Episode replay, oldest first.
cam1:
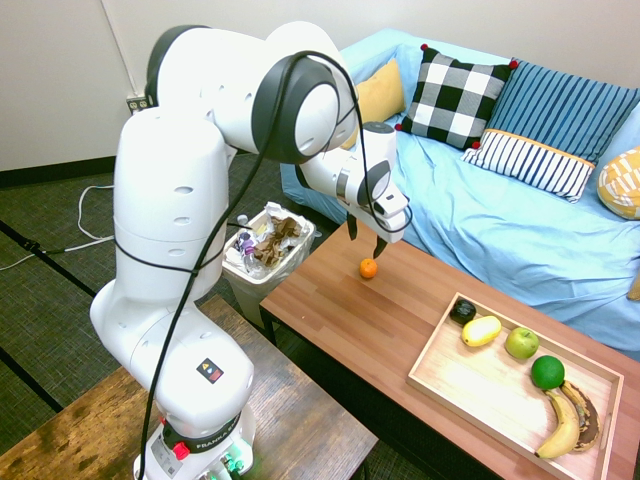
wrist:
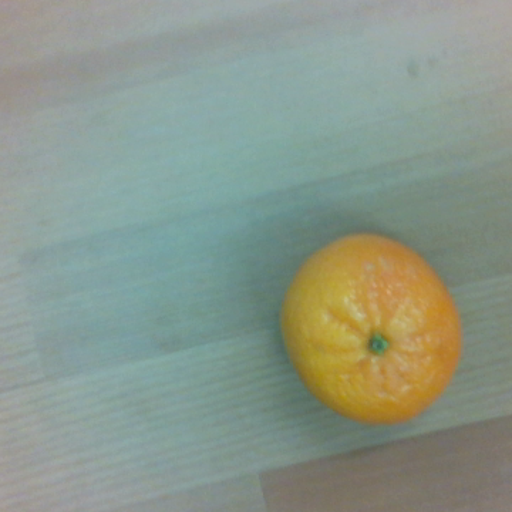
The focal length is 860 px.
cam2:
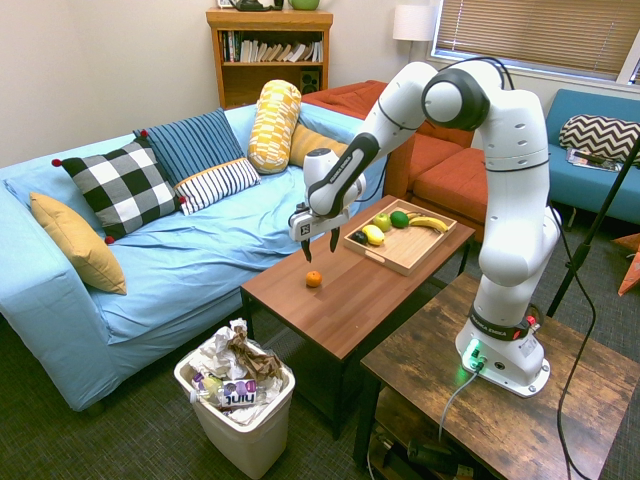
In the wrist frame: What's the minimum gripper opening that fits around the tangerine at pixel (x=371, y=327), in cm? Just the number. 4.9
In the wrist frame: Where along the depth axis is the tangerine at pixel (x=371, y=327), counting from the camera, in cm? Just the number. 21.8
